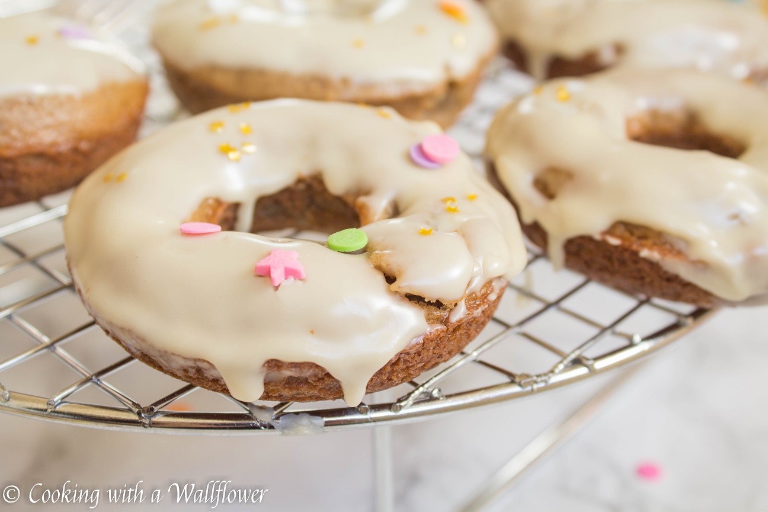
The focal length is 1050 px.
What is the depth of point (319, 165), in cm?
20.9
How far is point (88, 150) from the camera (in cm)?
23.1
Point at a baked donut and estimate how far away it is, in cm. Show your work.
Position in the image: (329, 288)
Endpoints: (68, 249), (521, 253)
Apparent size = √((521 − 68)² + (253 − 249)²) = 453 px
Physical size ≈ 7.8 cm
Depth = focal length × physical size / apparent size = 1050 × 7.8 / 453 = 18.1 cm
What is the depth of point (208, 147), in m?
0.20
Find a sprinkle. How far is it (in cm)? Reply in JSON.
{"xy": [280, 266], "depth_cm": 17.2}
